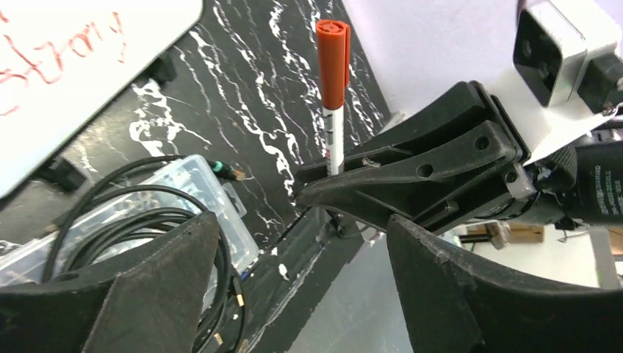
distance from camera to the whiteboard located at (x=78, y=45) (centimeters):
23.3
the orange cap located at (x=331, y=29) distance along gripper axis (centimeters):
3.6
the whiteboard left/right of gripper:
left
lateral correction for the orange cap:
right
